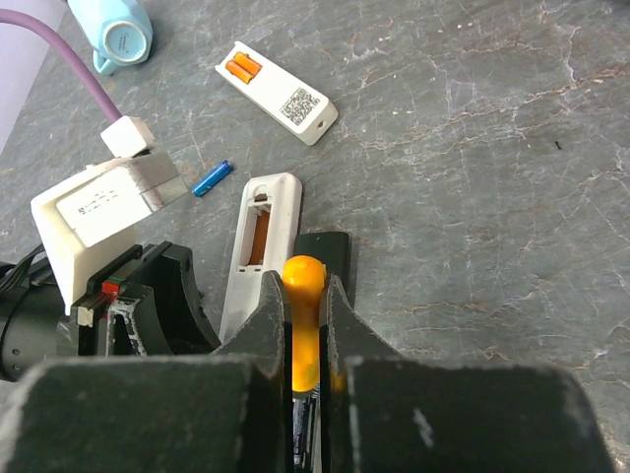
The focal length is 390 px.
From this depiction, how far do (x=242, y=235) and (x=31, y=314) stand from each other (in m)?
0.134

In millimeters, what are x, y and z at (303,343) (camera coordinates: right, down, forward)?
(-3, 38, 136)

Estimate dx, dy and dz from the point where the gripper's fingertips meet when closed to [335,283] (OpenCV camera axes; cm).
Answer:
(1.0, -0.1, -0.9)

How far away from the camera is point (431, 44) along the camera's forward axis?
28.0 cm

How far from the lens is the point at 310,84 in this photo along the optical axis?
0.327m

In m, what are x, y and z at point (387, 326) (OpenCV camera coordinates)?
(0.044, 0.053, 0.230)

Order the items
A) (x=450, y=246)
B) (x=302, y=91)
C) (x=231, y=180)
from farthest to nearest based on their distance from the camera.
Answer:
(x=231, y=180), (x=302, y=91), (x=450, y=246)

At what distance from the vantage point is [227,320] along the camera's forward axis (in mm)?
262

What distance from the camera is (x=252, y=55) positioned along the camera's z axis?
347 millimetres

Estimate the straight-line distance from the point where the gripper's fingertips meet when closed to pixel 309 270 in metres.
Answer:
0.025

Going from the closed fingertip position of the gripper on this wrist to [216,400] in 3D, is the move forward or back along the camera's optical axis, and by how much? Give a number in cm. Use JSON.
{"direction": "back", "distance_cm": 10.7}

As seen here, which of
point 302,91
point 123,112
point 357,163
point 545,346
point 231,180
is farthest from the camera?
point 123,112

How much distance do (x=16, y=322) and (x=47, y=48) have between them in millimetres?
726

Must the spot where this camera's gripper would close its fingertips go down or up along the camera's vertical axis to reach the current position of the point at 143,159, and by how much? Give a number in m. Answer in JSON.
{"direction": "up", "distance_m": 0.052}

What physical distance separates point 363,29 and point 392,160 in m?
0.132

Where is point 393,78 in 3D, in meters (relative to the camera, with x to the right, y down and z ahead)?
(0.060, -0.119, 0.287)

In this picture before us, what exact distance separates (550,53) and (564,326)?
0.166 m

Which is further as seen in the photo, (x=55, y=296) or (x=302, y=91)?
(x=302, y=91)

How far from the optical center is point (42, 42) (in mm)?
694

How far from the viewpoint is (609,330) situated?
0.179 meters

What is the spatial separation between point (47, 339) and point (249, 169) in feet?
0.638

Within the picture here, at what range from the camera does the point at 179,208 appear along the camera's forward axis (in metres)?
0.357

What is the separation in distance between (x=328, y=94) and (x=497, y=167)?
0.149 metres

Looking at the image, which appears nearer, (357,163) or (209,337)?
(209,337)

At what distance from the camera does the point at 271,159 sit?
0.320 metres

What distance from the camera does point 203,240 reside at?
32.8cm
